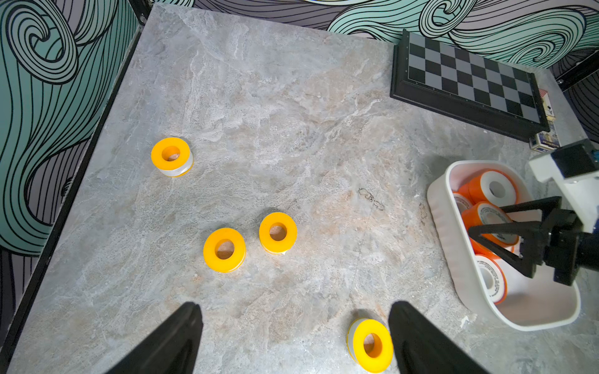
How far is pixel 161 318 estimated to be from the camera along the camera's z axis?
0.290m

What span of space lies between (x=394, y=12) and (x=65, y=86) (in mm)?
693

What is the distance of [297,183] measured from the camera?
0.386 m

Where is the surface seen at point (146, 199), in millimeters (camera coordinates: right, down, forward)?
(-247, 15, 345)

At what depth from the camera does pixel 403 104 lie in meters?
0.492

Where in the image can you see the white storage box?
[444, 227]

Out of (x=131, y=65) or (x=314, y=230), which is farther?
(x=131, y=65)

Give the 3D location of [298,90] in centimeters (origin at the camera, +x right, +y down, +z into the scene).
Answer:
(0.6, -20.9, 46.9)

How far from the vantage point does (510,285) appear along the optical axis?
36.1 cm

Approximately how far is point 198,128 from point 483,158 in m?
0.603

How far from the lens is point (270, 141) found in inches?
16.20

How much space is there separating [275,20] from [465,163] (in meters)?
0.539

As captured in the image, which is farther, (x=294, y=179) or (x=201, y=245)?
(x=294, y=179)

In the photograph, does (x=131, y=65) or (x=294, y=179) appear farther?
(x=131, y=65)

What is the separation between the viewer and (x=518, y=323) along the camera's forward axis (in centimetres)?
29.6

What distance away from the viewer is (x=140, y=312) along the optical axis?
290 mm

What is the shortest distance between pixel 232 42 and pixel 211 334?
0.556 m

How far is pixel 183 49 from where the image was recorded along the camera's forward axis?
1.544ft
